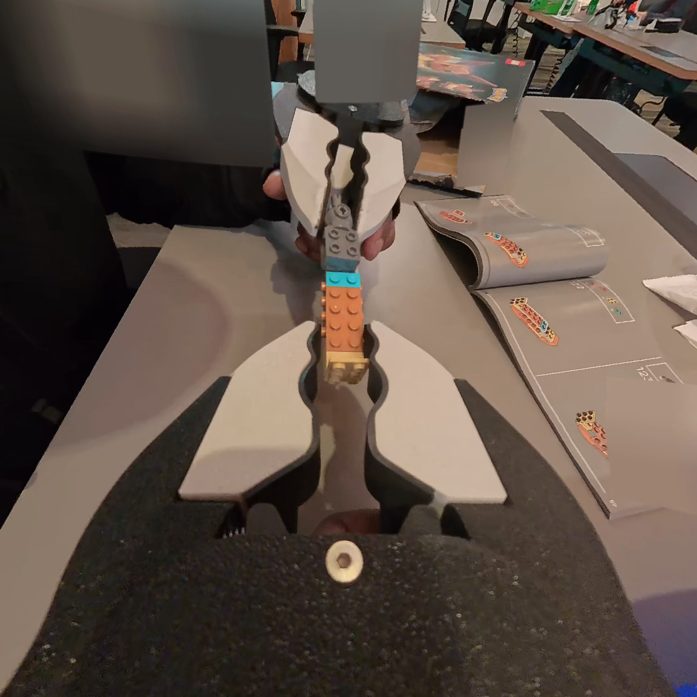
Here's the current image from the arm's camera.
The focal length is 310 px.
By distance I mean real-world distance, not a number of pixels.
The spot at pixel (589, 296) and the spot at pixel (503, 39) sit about 186 inches from each other.
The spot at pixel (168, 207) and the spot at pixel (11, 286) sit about 7 inches from each other.
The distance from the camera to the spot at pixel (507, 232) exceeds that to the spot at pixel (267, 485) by 9 inches.
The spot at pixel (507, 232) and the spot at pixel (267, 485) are 12 inches apart.
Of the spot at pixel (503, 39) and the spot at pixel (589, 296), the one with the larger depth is the spot at pixel (503, 39).
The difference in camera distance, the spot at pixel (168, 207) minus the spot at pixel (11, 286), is 6 inches.
